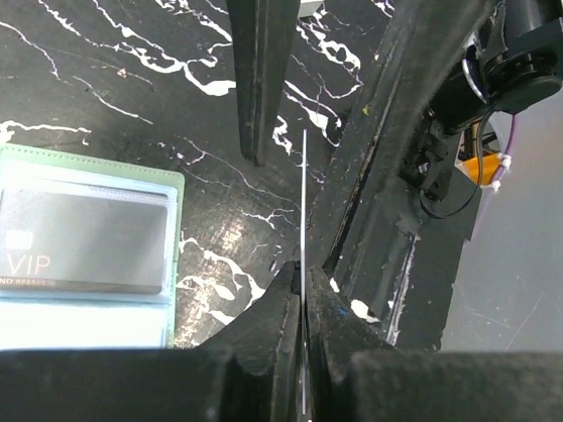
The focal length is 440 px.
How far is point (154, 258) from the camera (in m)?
0.26
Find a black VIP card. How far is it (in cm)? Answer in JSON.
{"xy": [78, 243], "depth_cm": 23.8}
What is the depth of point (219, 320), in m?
0.28
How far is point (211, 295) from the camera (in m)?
0.28
